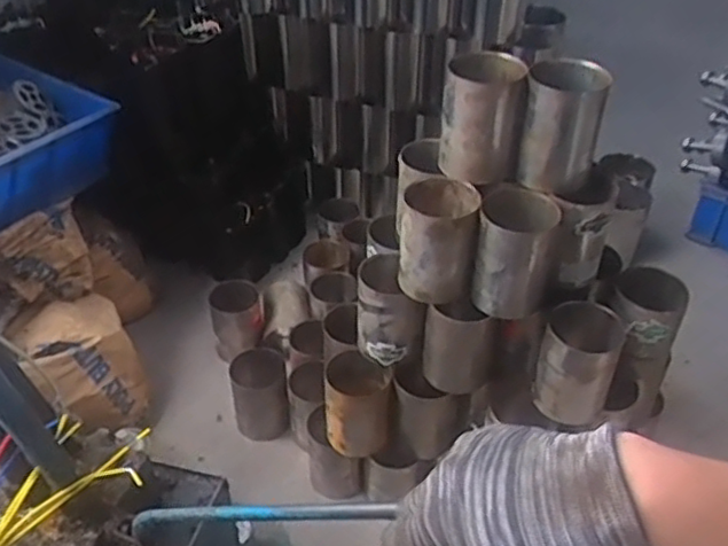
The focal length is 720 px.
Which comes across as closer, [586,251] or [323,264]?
[586,251]

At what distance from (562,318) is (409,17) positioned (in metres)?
0.74

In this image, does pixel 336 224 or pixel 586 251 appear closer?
pixel 586 251

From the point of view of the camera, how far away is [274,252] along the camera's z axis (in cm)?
154.4

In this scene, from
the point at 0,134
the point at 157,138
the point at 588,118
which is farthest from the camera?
the point at 157,138

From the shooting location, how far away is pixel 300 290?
53.24 inches

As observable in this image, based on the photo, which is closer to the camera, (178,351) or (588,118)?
(588,118)

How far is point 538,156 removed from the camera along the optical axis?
2.745 feet

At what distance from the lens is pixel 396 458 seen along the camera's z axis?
1017mm

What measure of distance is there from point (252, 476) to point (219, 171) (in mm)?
601

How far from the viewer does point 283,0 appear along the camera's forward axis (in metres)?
1.45

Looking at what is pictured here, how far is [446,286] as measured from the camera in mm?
894

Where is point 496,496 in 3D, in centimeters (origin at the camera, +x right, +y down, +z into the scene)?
(7.0, 11.7, 37.7)

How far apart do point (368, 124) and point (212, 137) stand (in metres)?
0.33

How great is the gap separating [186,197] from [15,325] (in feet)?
1.34

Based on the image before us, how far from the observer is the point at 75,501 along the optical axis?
0.68 metres

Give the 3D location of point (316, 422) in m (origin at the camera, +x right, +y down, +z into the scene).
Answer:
(-0.072, 0.229, 1.099)

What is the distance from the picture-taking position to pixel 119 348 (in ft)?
3.87

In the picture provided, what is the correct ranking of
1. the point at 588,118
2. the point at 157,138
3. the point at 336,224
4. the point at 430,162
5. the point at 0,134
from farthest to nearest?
the point at 336,224 → the point at 157,138 → the point at 0,134 → the point at 430,162 → the point at 588,118

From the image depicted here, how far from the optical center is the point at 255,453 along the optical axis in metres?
1.19

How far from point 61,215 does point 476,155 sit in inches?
28.67

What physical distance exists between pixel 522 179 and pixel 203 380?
713 mm

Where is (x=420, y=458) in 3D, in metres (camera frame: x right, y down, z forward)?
(0.080, 0.263, 1.021)
